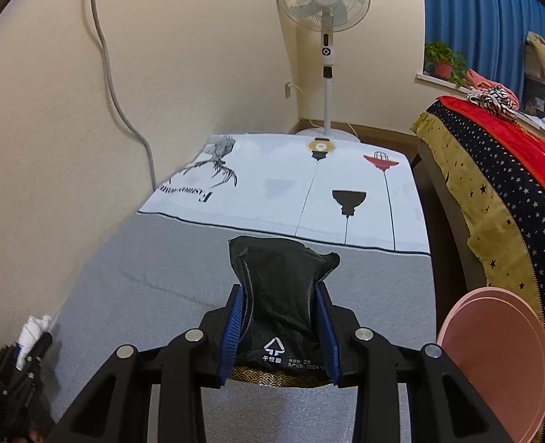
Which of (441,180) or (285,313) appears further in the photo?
(441,180)

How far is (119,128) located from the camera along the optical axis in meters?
0.310

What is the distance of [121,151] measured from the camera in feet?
1.075

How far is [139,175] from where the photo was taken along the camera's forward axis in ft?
1.249

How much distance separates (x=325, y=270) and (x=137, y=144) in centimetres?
39.6

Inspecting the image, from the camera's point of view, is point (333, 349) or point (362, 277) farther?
point (362, 277)

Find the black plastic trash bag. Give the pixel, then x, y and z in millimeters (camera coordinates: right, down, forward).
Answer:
(281,286), at (4, 33, 118)

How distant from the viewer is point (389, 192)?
36.3 centimetres

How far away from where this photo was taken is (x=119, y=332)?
209mm

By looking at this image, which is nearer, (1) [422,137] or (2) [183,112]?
(2) [183,112]

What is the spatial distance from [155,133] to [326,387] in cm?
47.7

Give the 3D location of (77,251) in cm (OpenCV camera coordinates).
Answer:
(-29.6, 4.0, 26.7)

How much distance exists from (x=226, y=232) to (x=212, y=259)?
0.164ft

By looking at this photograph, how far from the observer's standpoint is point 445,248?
716mm

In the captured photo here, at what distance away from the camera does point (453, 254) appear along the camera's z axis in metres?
0.686

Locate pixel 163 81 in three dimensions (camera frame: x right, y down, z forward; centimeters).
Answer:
(-21.6, -28.0, 37.2)

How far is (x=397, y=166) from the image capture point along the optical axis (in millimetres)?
427

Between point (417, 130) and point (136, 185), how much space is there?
1.129 m
